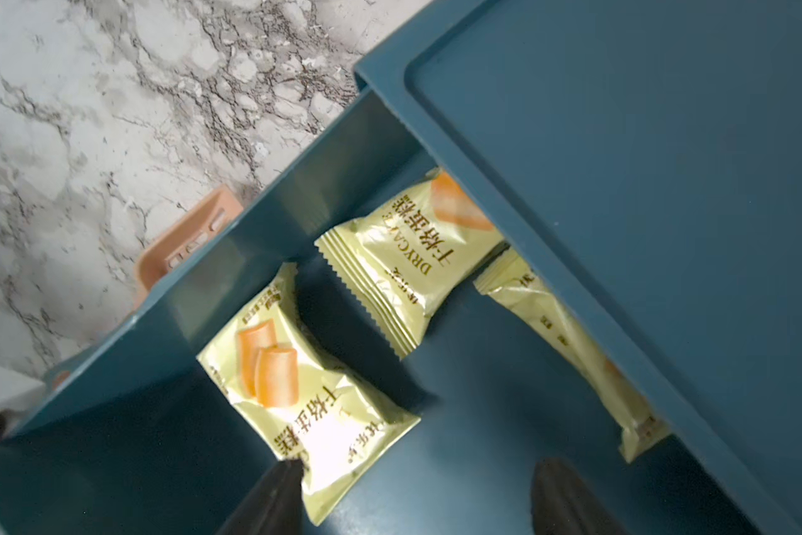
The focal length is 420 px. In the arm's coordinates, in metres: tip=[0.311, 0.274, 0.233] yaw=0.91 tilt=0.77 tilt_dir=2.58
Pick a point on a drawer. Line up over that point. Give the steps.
Drawer: at (487, 428)
Going straight down, the gripper lands at: (426, 448)
Error right in the image ≈ 0.023 m
Error up in the image ≈ 0.008 m
Image right, in the arm's axes = (cos(yaw), sin(yaw)) = (cos(0.91), sin(0.91)) = (0.614, 0.790)
Image up, in the arm's axes = (-sin(yaw), cos(yaw)) = (-0.790, 0.614)
Move = error right × image right + error up × image up = 0.023 × (0.614, 0.790) + 0.008 × (-0.790, 0.614) = (0.008, 0.023) m
New position = tip + move = (0.311, 0.274) + (0.008, 0.023) = (0.319, 0.297) m
Length of the move = √(0.008² + 0.023²) = 0.024 m
Already lined up (within 0.02 m)? 0.024 ≥ 0.02, so no
